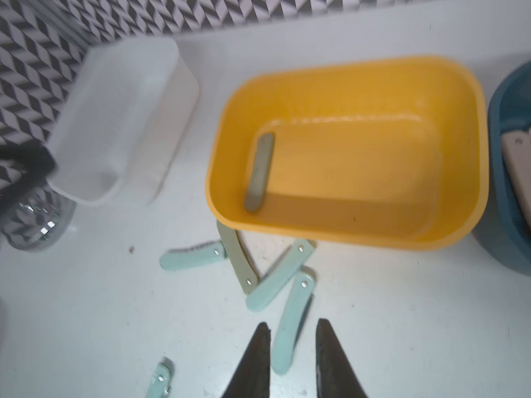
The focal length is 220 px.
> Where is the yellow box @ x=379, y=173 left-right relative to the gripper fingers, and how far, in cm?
Right by 11.2 centimetres.
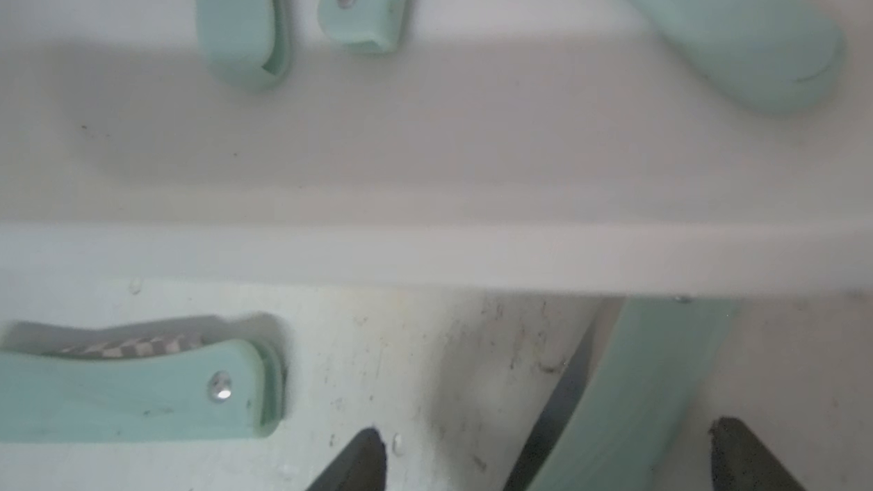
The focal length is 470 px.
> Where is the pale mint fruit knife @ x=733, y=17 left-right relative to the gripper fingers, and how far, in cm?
Right by 4.4 centimetres.
